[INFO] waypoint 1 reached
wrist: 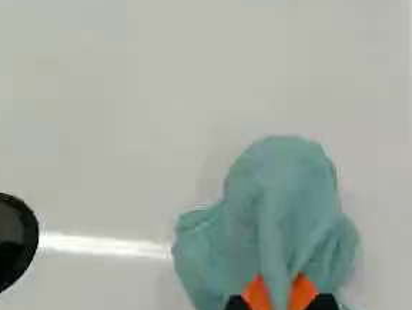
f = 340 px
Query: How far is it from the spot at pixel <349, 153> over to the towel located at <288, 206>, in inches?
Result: 6.4 in
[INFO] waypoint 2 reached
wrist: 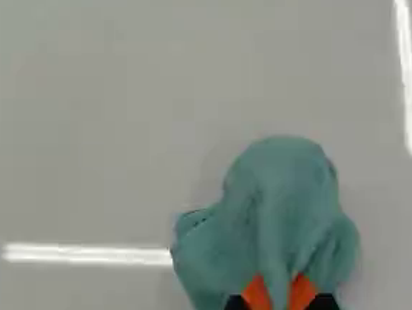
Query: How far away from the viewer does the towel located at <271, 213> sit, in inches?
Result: 6.3 in
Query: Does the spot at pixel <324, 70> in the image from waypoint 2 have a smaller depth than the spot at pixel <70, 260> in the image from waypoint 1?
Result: Nope
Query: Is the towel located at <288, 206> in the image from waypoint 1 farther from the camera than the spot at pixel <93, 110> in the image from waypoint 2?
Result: Nope
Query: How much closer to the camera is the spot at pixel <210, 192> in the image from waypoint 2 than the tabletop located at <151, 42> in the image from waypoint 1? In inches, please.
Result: 3.6 in
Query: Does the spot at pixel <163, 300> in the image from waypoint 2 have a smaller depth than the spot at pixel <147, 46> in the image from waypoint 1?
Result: Yep
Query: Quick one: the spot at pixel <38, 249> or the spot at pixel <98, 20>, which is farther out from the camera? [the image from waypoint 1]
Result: The spot at pixel <98, 20>
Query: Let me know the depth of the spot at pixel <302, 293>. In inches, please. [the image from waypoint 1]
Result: 5.2 in
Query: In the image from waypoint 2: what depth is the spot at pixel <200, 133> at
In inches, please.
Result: 13.0 in
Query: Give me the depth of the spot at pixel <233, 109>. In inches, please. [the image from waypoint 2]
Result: 13.3 in
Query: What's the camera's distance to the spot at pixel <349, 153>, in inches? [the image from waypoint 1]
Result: 11.8 in
